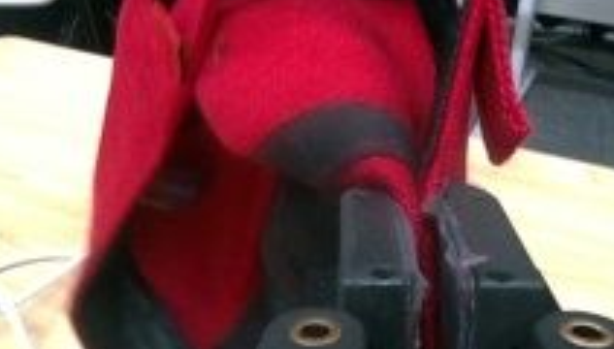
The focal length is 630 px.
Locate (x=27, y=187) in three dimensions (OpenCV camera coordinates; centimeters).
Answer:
(-21.0, 1.1, 49.4)

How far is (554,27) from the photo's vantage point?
6.589ft

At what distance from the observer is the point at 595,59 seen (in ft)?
6.324

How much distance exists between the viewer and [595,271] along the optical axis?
38.7cm

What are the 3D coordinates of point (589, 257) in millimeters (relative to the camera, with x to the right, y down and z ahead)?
(184, 54, 398)

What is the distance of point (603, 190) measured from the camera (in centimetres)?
45.4

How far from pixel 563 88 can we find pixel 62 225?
5.378 feet

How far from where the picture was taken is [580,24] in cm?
198.3

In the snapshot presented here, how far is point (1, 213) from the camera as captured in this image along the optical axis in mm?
469

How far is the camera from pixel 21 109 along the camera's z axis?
1.946 ft

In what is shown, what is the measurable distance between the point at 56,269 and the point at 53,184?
9.8cm

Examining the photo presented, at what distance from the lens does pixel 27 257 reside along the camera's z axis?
1.384ft

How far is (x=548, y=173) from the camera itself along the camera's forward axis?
475 millimetres

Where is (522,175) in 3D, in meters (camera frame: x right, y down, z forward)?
(0.165, 0.001, 0.474)
